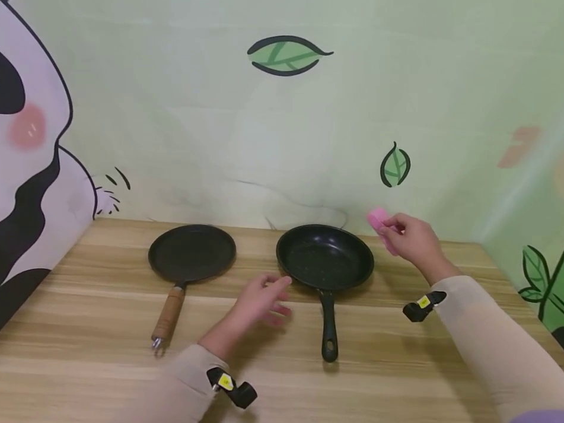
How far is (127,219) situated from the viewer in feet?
2.559

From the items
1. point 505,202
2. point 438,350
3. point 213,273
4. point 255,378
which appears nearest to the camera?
point 255,378

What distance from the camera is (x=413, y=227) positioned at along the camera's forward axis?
0.561 m

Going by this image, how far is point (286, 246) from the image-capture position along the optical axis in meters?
0.736

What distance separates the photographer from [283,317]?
557 millimetres

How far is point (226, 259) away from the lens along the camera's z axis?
0.683m

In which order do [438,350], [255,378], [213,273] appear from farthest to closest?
1. [213,273]
2. [438,350]
3. [255,378]

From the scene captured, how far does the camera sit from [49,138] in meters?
0.568

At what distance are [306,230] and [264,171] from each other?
0.188m

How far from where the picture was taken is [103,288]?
591mm

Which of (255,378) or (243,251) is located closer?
(255,378)

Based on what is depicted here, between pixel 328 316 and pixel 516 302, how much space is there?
1.464 ft

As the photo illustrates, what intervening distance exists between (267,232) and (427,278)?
396 millimetres

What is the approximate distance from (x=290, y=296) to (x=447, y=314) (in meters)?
0.275

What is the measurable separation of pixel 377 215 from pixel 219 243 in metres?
0.361

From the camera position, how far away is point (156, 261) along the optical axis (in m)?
0.656

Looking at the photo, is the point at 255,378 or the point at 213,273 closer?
the point at 255,378

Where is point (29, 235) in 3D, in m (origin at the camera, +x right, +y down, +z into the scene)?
(-0.455, 0.048, 0.538)

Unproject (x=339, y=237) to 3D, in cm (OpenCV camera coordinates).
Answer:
(13.6, 6.7, 72.7)

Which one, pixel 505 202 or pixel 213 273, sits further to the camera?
pixel 505 202

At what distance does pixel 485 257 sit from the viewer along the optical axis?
774 mm

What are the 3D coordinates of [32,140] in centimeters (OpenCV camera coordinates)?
(-43.6, -13.7, 52.1)

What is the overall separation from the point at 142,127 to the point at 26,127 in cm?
18.6
